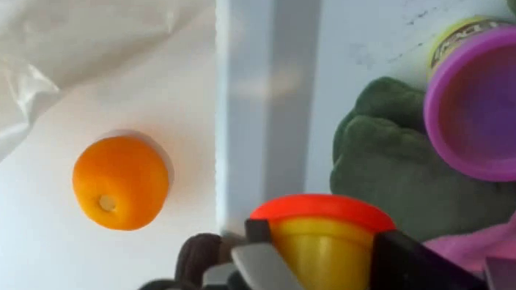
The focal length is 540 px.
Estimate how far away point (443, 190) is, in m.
0.218
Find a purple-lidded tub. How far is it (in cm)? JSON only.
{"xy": [512, 103], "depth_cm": 17.7}
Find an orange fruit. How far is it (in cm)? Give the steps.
Position in the image: (122, 184)
Edges: (113, 230), (128, 131)
Span in pixels = sqrt((128 - 113)^2 + (230 - 131)^2) = 100 px
Real span: about 7.9 cm
Distance from the camera = focal length * real span / span in pixels = 540 * 7.9 / 100 = 42.7 cm
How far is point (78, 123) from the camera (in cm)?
44.4
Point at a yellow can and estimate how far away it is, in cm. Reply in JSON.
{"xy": [330, 273], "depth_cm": 14.7}
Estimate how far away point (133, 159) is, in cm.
41.7
